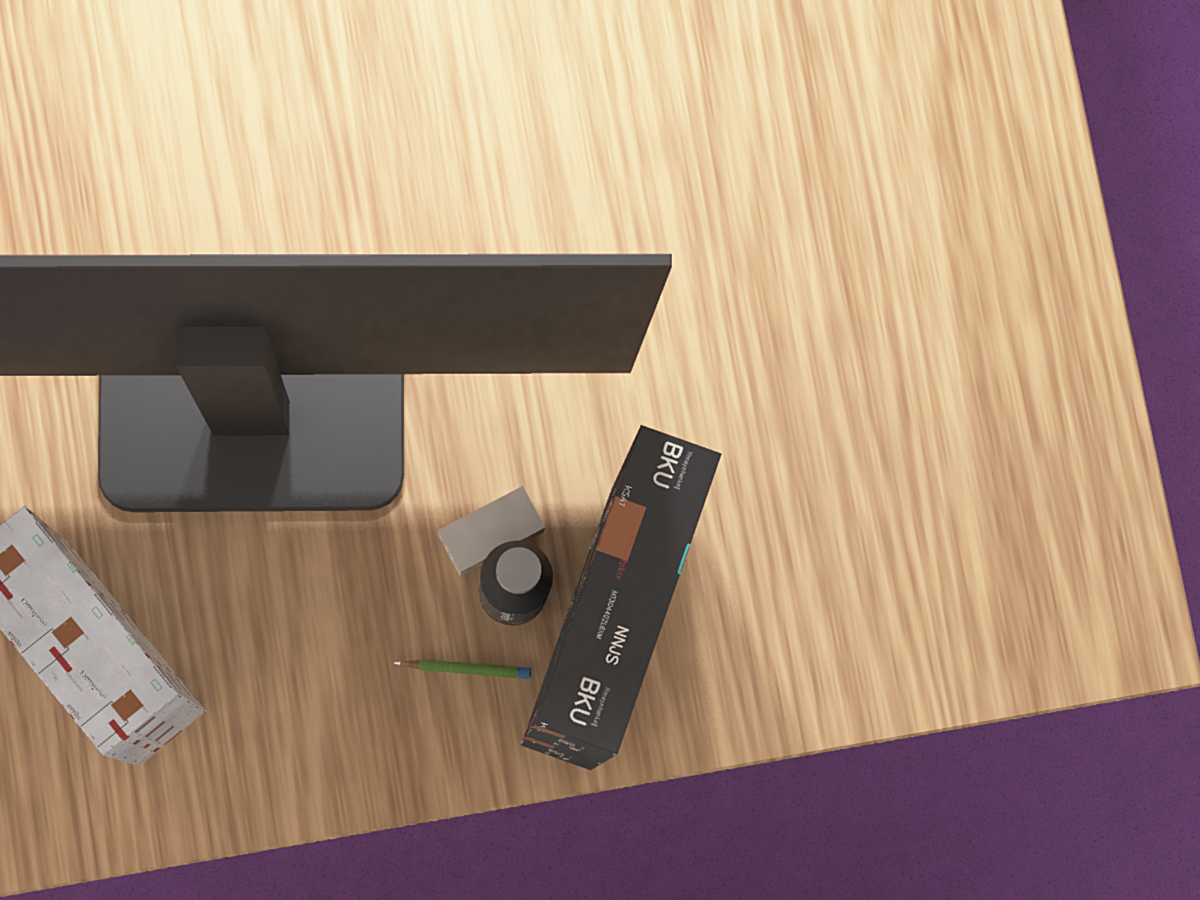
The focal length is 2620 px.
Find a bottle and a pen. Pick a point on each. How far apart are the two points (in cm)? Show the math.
Bottle: pixel (515, 582), depth ~ 175.6 cm
Pen: pixel (468, 668), depth ~ 188.1 cm
Offset across the image ~ 7.8 cm
Depth offset = 188.1 - 175.6 = 12.5 cm
Distance = sqrt(offset across the image**2 + depth offset**2) = sqrt(7.8**2 + 12.5**2) = 14.7 cm
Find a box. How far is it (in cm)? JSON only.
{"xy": [87, 645], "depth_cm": 167.4}
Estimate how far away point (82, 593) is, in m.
1.679
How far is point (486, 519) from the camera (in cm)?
187.5
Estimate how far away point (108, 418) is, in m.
1.892
